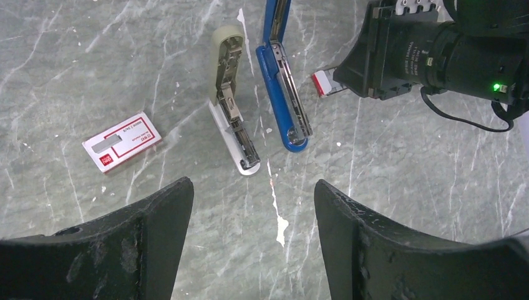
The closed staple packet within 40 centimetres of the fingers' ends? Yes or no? yes
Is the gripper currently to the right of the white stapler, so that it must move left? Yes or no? yes
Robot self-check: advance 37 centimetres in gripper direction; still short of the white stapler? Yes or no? no
